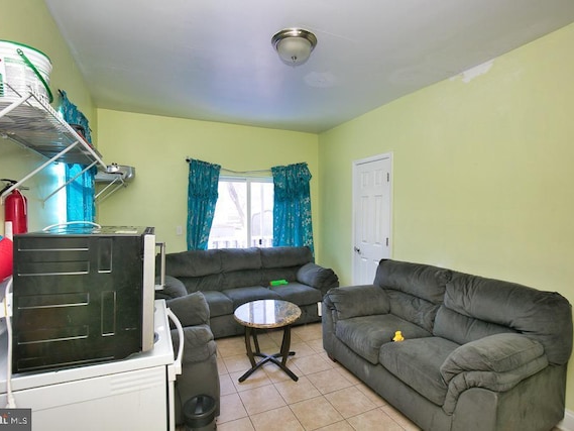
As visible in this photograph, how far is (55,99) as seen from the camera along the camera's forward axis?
1830mm

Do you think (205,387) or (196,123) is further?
(196,123)

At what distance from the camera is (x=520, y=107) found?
2.23 meters

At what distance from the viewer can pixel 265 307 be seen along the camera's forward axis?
9.32 ft

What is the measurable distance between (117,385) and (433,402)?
182 cm

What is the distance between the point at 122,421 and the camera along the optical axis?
38.2 inches

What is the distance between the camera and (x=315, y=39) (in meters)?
2.02

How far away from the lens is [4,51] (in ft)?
3.00

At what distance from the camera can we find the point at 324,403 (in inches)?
88.8

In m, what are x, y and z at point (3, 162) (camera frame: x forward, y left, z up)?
(1.22, 1.18, 0.22)

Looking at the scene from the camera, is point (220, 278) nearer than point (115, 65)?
No

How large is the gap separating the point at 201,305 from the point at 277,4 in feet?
6.56

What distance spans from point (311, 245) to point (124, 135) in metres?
2.97

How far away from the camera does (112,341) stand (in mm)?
985

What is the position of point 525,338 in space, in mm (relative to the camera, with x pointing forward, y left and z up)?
(1862, -1486, -769)

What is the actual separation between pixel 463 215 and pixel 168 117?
3596mm

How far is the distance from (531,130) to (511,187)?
16.5 inches

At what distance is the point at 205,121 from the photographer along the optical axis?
13.4 ft

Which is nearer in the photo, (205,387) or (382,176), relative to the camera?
(205,387)

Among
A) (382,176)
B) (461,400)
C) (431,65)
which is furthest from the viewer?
(382,176)

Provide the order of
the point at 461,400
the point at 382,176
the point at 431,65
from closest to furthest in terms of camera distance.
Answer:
the point at 461,400, the point at 431,65, the point at 382,176

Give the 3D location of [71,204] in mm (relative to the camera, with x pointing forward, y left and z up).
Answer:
(2138, 1571, 81)

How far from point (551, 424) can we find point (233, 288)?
10.4 feet
